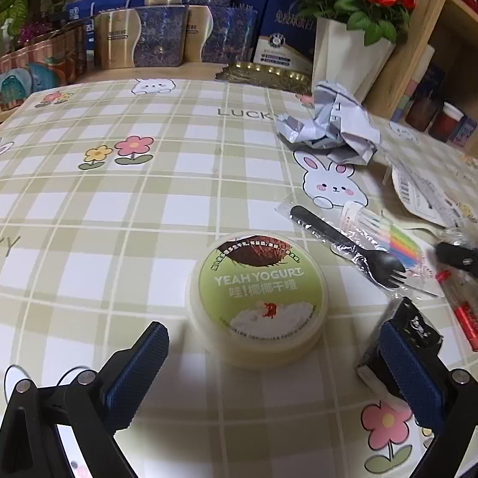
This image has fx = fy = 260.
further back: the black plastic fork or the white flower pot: the white flower pot
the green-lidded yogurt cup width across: 8 cm
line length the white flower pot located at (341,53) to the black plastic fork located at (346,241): 43 cm
